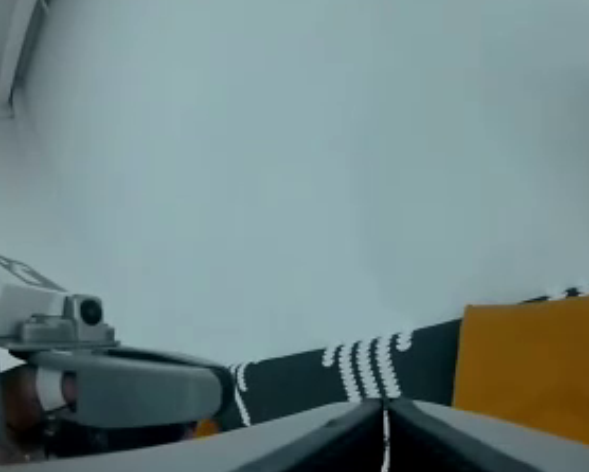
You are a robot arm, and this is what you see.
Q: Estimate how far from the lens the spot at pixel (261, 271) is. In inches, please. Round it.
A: 41
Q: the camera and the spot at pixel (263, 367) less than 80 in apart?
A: yes
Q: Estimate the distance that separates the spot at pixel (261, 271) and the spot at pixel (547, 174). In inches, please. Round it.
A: 33
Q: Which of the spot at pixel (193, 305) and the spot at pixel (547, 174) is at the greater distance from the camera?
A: spot at pixel (193, 305)
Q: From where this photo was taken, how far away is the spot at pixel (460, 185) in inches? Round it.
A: 24
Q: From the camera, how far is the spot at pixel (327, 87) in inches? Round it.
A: 28
